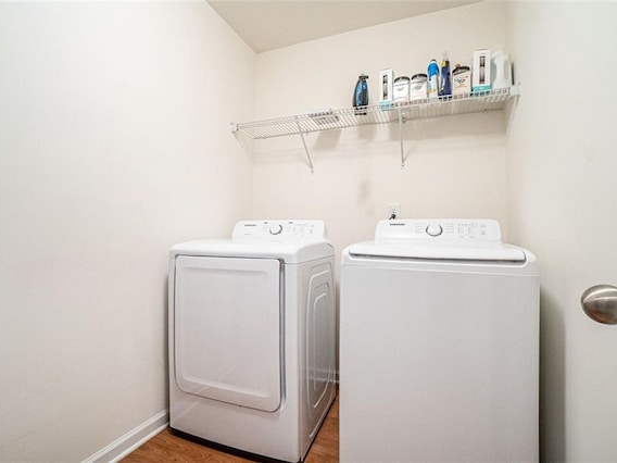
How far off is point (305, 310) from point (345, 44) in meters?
1.85

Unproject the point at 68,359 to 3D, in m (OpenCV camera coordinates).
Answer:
(-0.91, 0.48, 1.10)

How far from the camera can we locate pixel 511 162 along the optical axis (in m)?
1.59

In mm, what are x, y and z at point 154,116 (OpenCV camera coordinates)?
(-767, -571, 1457)

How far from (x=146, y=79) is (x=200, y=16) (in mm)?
672

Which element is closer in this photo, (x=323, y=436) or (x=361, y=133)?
(x=323, y=436)

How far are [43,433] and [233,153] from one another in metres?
1.68

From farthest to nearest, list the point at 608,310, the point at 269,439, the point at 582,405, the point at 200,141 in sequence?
the point at 200,141 > the point at 269,439 > the point at 582,405 > the point at 608,310

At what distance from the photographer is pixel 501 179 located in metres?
1.74

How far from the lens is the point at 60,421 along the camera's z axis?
108 centimetres

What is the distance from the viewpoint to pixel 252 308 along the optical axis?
1.28 m

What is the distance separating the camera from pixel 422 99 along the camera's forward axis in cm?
164

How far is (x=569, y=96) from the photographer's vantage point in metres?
0.84

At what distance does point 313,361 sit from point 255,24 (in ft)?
7.08

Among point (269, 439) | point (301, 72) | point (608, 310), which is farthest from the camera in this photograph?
point (301, 72)

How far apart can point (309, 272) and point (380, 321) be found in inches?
16.5

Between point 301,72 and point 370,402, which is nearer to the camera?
point 370,402

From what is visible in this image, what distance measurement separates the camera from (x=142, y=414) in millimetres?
1384

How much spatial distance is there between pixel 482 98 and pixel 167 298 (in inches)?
76.8

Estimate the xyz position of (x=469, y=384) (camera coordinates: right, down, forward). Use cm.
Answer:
(53, 50, 98)

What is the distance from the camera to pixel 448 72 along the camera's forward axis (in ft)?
5.33

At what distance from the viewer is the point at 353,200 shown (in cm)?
203

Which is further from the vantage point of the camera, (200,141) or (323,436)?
(200,141)
